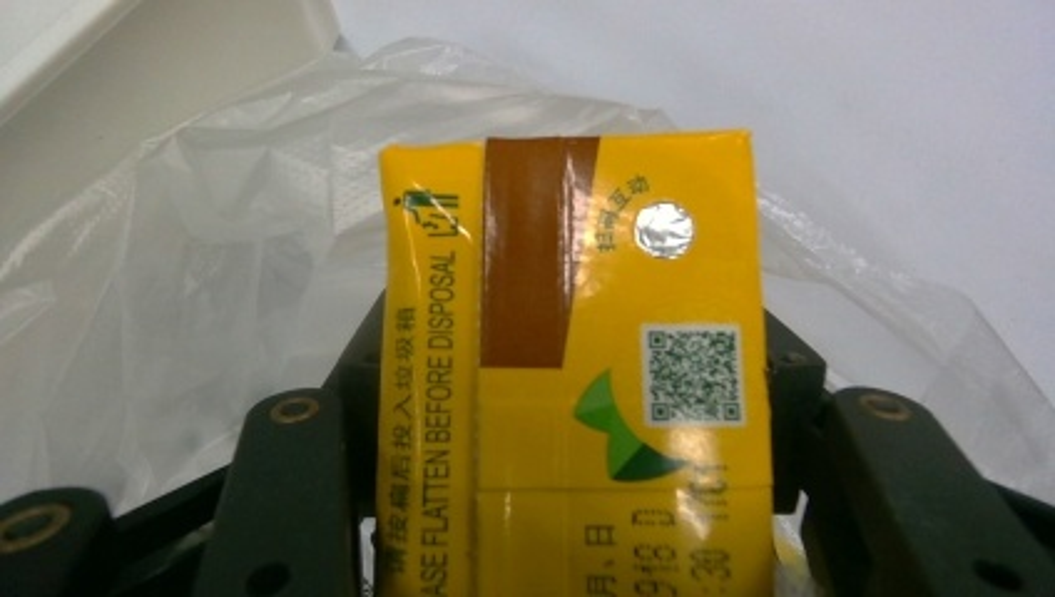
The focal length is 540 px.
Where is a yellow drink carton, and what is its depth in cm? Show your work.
Location: (573, 374)
Opposite edges: (381, 363), (765, 363)
Apparent size = 765 − 381 = 384 px
True size ≈ 4.7 cm
Depth = focal length × true size ÷ apparent size = 540 × 4.7 ÷ 384 = 6.6 cm
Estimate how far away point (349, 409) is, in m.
0.075
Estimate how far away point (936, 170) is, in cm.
16.4
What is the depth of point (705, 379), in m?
0.064
